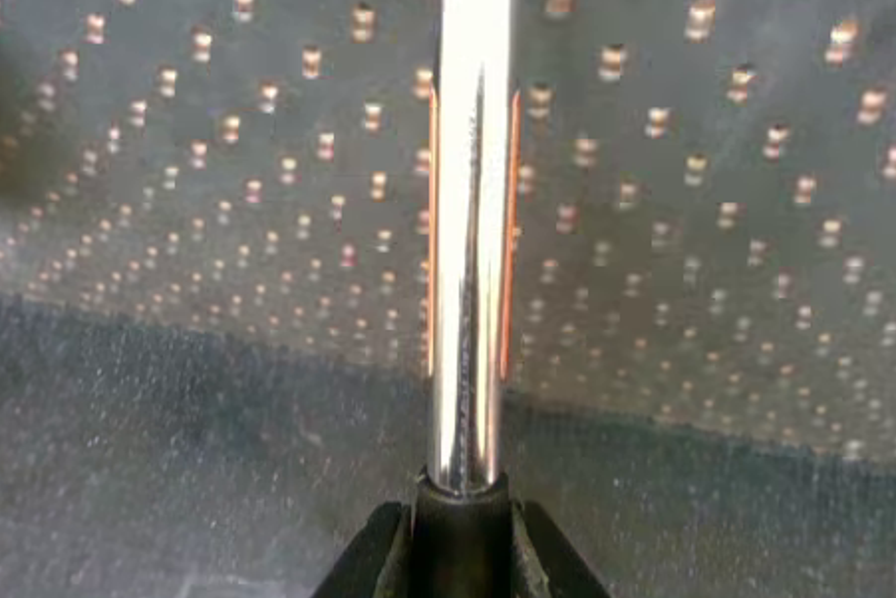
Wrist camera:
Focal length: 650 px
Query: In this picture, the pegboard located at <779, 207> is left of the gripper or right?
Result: right
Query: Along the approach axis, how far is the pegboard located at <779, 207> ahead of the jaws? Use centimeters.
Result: 8.0 centimeters
